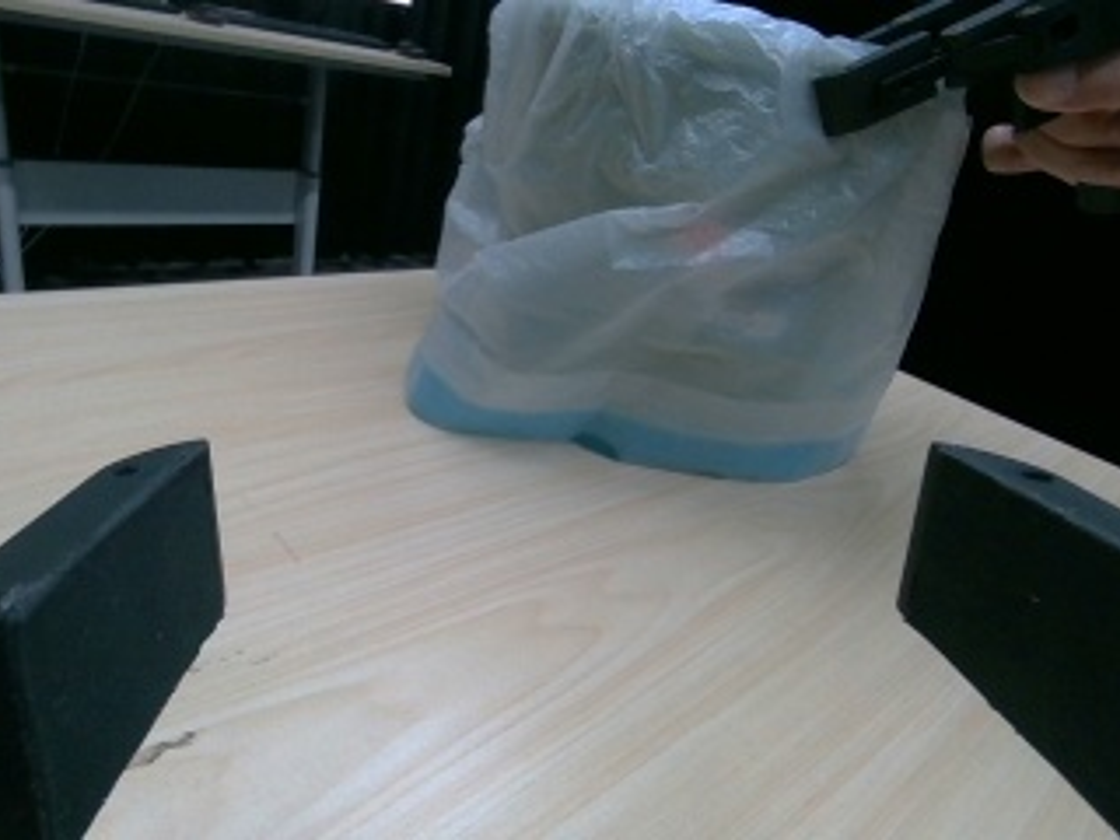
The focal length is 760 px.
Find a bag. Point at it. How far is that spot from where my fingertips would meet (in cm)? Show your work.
Where the fingertips would meet: pixel (558, 470), depth ~ 11.4 cm
Bag: pixel (659, 264), depth ~ 33.6 cm
Ahead = object depth - fingertip depth = 33.6 - 11.4 = 22.2 cm
Right of the fingertips ~ 6.4 cm
Down from the fingertips ~ -7.7 cm
Total distance = sqrt(ahead**2 + right**2 + down**2) = sqrt(22.2**2 + 6.4**2 + (-7.7)**2) = 24.4 cm
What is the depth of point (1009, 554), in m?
0.08
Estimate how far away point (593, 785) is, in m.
0.22
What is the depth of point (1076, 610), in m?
0.07
